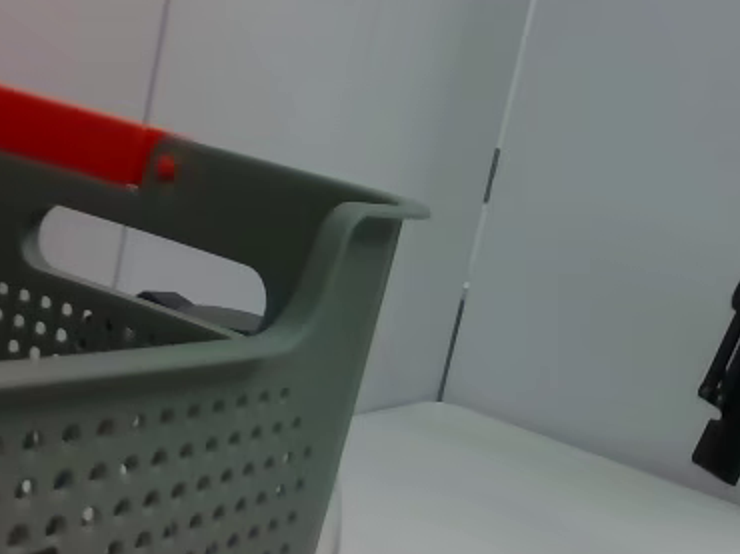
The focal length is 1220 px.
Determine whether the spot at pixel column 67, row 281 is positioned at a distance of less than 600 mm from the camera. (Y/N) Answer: Y.
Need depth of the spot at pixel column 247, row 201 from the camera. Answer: 427 mm or so.
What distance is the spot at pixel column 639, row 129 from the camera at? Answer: The spot at pixel column 639, row 129 sits about 898 mm away.
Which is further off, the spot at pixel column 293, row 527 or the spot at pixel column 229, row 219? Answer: The spot at pixel column 229, row 219 is further away.
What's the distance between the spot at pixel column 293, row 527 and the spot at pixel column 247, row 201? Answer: About 122 mm, straight-line.
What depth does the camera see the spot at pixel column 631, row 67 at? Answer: 900 mm from the camera.
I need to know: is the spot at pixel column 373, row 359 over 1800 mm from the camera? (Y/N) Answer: N.
